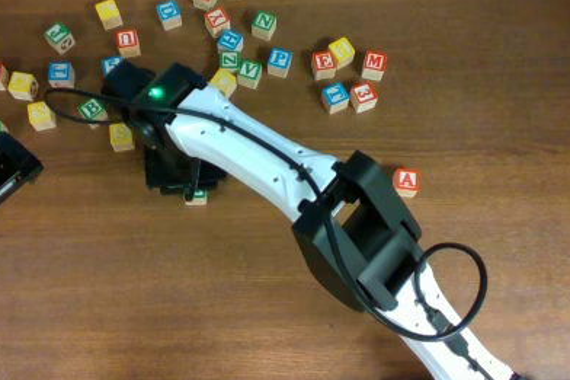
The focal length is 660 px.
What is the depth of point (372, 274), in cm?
57.3
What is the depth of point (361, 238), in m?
0.583
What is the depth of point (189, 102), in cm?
64.7
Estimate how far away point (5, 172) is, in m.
0.687
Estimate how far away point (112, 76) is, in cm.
74.3
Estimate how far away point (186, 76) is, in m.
0.667
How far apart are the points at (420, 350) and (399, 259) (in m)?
0.110
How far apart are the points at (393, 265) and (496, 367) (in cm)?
18.9
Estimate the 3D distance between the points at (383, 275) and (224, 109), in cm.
20.9
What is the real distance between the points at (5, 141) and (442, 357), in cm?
50.6
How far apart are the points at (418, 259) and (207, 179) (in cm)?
30.8
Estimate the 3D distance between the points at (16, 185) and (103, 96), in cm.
14.3
